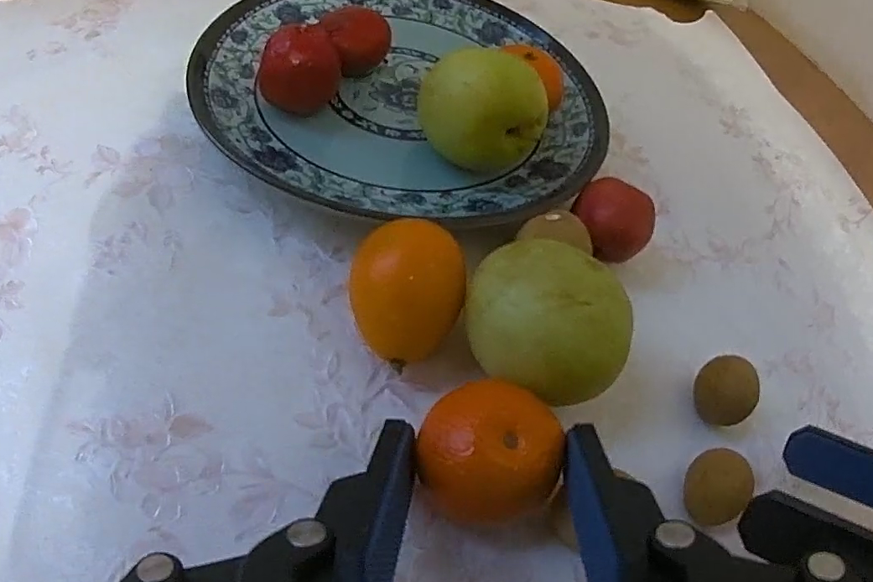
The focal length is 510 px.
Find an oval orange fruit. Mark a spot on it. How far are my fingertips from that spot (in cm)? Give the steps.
Where the fingertips would meet: at (483, 438), depth ≈ 13.1 cm
Oval orange fruit: at (407, 290), depth ≈ 12.6 cm
Forward = object depth − fingertip depth = 12.6 − 13.1 = -0.5 cm
Right of the fingertips ≈ -1.9 cm
Down from the fingertips ≈ -3.8 cm
Distance = √(forward² + right² + down²) = √((-0.5)² + (-1.9)² + (-3.8)²) = 4.3 cm
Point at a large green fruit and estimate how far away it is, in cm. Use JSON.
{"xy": [548, 319], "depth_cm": 12.0}
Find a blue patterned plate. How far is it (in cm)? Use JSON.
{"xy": [238, 127], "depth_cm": 16.0}
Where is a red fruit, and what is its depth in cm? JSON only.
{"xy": [615, 219], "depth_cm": 16.8}
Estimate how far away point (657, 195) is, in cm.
22.3
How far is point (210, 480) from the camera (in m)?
0.111
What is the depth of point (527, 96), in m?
0.161
